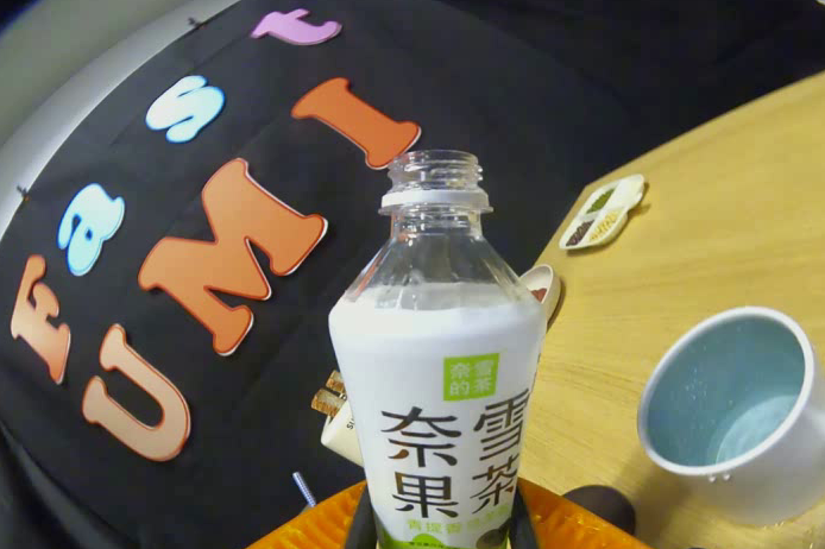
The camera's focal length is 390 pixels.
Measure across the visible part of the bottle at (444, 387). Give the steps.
Real size ≈ 4.8 cm
Edge pixels: (340, 372), (529, 401)
Size in the image = √((529 − 340)² + (401 − 372)²) = 191 px
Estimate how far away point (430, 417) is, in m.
0.09
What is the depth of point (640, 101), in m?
0.74
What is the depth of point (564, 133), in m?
0.74
